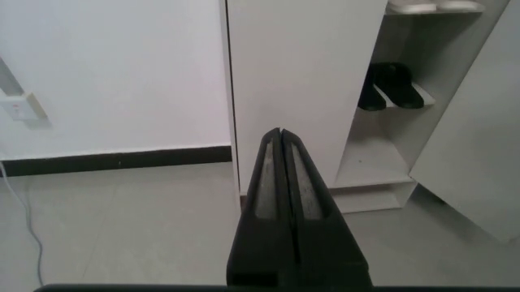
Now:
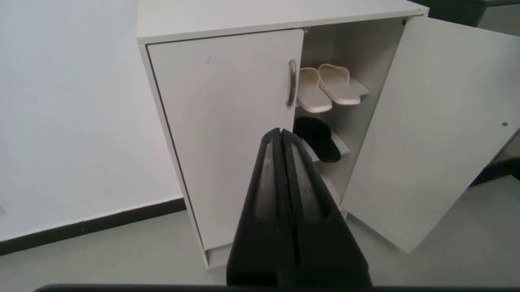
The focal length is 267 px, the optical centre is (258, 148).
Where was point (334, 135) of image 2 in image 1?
[414, 84]
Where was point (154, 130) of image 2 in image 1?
[207, 52]
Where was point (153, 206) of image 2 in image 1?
[192, 150]
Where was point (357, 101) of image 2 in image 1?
[476, 1]
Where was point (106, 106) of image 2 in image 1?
[161, 12]
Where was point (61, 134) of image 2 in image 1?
[111, 40]
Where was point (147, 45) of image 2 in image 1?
out of view
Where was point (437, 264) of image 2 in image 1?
out of view
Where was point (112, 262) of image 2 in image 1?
[143, 199]
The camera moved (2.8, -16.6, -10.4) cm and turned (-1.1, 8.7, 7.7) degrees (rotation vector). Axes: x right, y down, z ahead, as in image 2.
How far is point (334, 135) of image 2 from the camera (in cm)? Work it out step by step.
Same point in image 1: (414, 84)
Lens distortion: small
Corrected for the turn = (414, 84) rotated by (1.1, -8.7, -7.7) degrees = (355, 67)
Parallax in y = 67 - 135 = -68 px
Pixels from centre = 67 - 148 = -81 px
Depth = (focal length · move down - pixels from centre · move ahead) / parallax = (267 · (-16.6) - (-81) · (-10.4)) / (-68) = (-4432.2 - 842.4) / (-68) = -5274.6 / (-68) = 77.6 cm
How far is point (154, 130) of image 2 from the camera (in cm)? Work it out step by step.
Same point in image 1: (207, 52)
Lens distortion: small
Corrected for the turn = (207, 52) rotated by (1.1, -8.7, -7.7) degrees = (149, 53)
Parallax in y = 53 - 130 = -77 px
Pixels from centre = 53 - 148 = -95 px
Depth = (focal length · move down - pixels from centre · move ahead) / parallax = (267 · (-16.6) - (-95) · (-10.4)) / (-77) = (-4432.2 - 988) / (-77) = -5420.2 / (-77) = 70.4 cm
